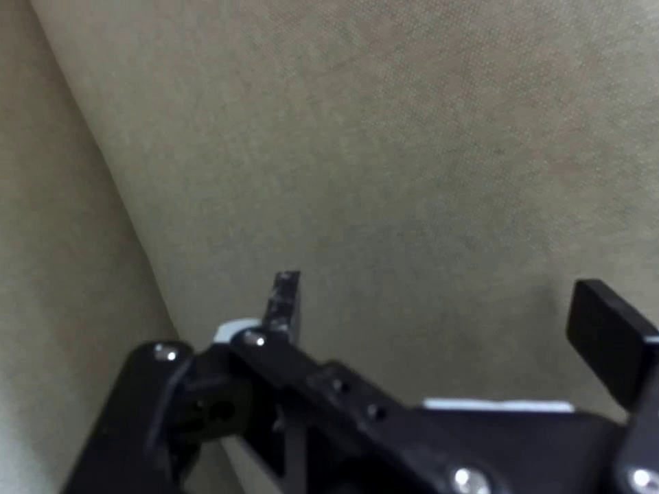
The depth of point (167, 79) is 249 mm.
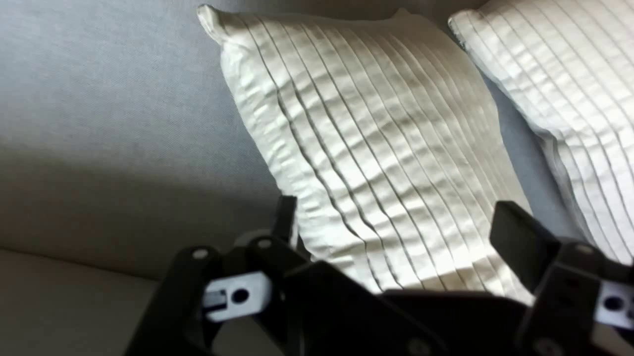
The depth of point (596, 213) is 384 mm.
